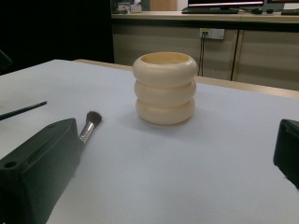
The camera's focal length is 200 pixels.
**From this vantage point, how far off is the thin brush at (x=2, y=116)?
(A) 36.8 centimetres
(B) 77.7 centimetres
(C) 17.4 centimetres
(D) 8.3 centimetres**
(A) 36.8 centimetres

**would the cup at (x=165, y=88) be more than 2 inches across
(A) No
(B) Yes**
(B) Yes

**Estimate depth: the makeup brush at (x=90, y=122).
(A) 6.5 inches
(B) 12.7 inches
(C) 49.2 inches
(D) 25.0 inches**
(B) 12.7 inches

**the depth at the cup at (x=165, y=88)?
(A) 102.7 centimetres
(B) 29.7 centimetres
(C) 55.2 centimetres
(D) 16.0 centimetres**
(B) 29.7 centimetres

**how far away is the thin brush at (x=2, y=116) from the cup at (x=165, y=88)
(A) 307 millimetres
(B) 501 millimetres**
(A) 307 millimetres

